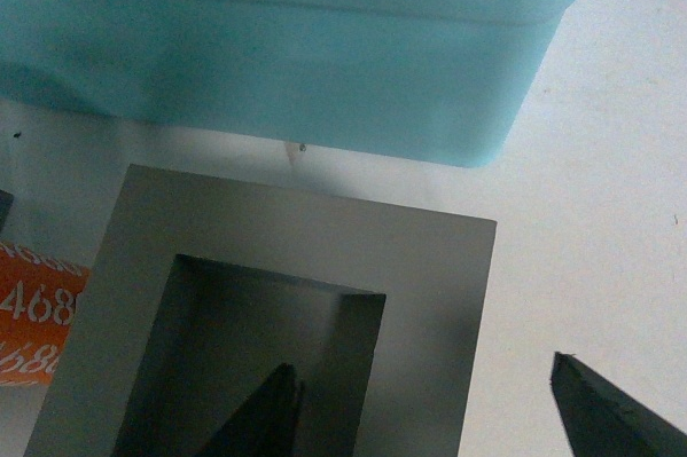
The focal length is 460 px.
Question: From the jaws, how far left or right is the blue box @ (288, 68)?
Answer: left by 3.2 cm

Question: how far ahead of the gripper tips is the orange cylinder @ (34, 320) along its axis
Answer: 3.5 cm

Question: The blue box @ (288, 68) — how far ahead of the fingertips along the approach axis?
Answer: 7.2 cm

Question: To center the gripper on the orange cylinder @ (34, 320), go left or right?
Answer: left

